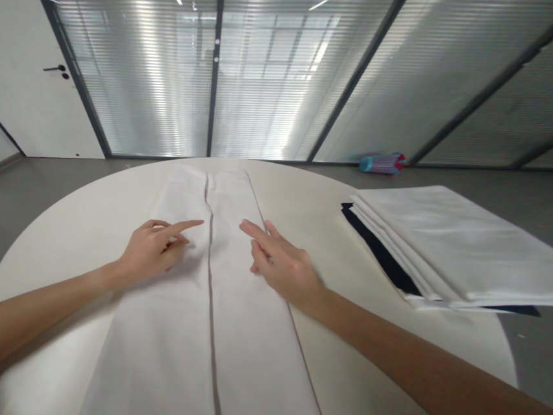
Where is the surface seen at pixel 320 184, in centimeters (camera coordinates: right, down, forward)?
(11.5, -8.8, 67.3)

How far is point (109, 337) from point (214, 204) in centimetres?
33.9

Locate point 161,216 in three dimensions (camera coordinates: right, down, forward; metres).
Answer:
(-0.228, 0.025, 0.374)

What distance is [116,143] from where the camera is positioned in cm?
265.9

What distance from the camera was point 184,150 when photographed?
554.5 cm

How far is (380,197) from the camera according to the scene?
0.435m

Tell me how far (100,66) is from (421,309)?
4560 mm

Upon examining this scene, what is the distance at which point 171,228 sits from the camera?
0.814ft

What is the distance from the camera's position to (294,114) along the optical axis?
276.24 inches

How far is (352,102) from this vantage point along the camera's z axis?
7.615 feet

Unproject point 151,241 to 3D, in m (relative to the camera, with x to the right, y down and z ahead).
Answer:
(-0.152, 0.058, 0.226)

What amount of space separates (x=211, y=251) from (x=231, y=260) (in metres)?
0.039

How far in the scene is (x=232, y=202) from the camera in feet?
1.542

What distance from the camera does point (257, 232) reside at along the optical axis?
10.31 inches

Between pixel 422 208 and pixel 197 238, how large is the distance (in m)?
0.351

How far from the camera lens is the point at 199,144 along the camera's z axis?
519.0 centimetres

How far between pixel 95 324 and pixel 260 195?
45.1 centimetres
